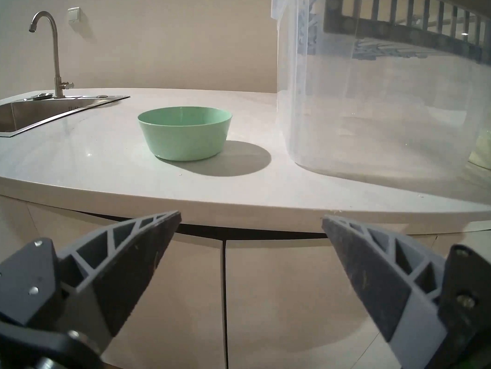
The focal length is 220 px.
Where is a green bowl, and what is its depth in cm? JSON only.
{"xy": [184, 133], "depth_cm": 23.9}
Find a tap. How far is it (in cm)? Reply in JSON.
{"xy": [60, 85], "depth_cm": 68.7}
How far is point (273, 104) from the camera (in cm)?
68.5
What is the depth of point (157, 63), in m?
1.12
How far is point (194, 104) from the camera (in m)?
0.64
